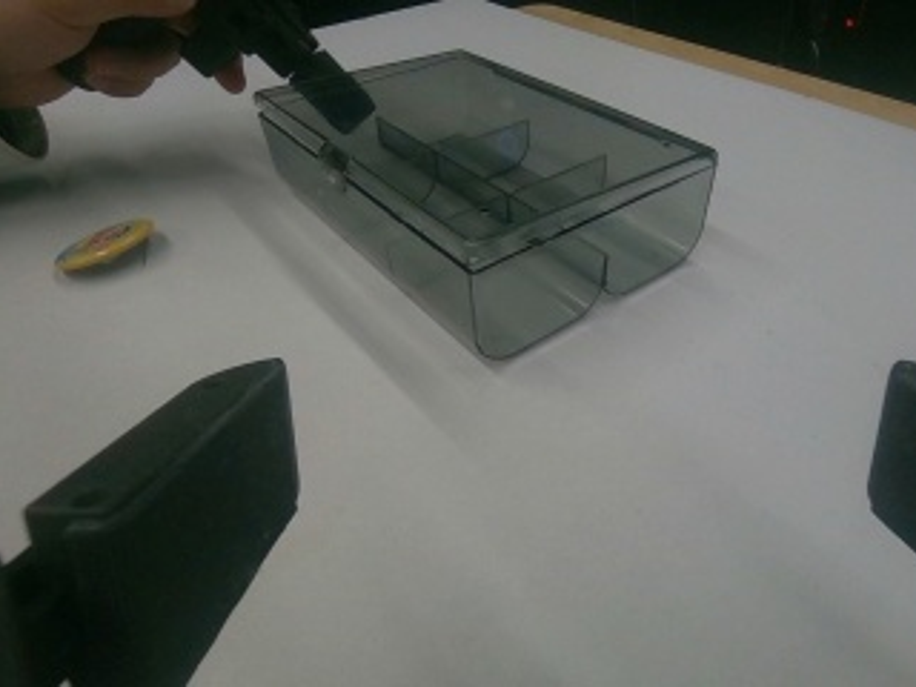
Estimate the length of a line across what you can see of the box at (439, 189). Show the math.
Physical size: about 19.6 cm
Edges: (261, 120), (656, 274)
Apparent size = sqrt((656 - 261)^2 + (274 - 120)^2) = 424 px
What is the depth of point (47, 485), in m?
0.193
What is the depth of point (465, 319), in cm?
22.0
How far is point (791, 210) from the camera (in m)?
0.311
